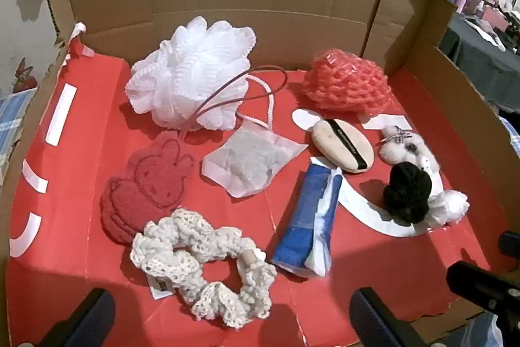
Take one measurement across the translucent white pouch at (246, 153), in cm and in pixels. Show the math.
Real size ≈ 4.2 cm
Opposite edges: (229, 137), (273, 177)
Apparent size = √((273 − 229)² + (177 − 137)²) = 59 px
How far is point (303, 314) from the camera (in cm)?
14.8
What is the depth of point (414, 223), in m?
0.19
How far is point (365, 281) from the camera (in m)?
0.16
